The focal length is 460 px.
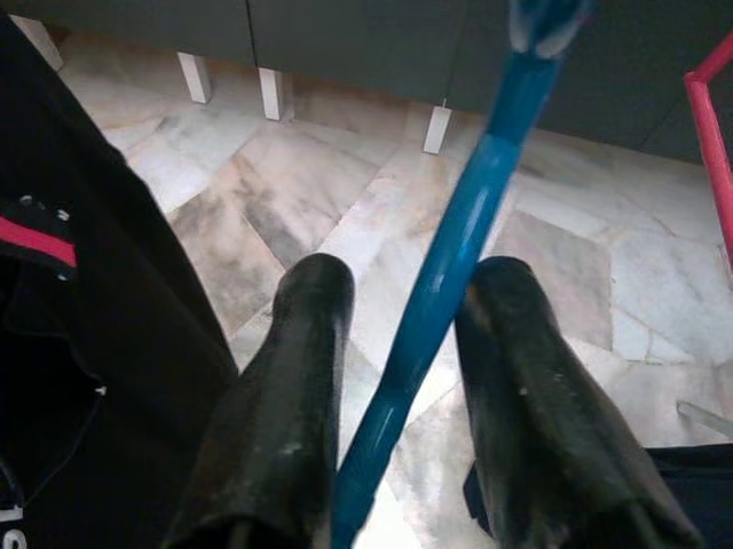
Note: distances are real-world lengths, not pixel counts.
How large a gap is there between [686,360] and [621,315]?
0.135 meters

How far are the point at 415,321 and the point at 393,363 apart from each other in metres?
0.010

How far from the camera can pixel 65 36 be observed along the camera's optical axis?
1136mm

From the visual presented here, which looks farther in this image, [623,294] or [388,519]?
[623,294]

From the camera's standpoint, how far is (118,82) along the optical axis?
3.526ft

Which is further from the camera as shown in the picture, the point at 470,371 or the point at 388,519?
the point at 388,519

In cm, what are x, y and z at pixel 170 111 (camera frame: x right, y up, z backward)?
(-44.8, 38.6, -103.7)

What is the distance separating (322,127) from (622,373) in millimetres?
797

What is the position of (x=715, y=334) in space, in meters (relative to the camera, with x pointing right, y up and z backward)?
(0.666, -0.103, -0.864)

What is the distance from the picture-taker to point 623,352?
0.832 metres

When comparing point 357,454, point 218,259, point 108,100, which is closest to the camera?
point 357,454

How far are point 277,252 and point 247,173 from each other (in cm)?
21.0

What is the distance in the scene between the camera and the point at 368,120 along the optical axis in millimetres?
1067

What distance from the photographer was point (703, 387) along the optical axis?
0.812 m

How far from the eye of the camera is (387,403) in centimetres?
8.8

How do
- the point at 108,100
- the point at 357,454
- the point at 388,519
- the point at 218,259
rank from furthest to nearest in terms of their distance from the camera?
the point at 108,100, the point at 218,259, the point at 388,519, the point at 357,454

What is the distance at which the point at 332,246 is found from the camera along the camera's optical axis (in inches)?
35.31

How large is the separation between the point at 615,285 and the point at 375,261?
1.572 ft

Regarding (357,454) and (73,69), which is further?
(73,69)

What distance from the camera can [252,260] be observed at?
0.870 m

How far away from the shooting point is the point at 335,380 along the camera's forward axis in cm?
7.5

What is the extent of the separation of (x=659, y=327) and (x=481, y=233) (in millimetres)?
951

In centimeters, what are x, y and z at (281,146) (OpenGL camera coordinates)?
(-18.8, 29.5, -101.0)
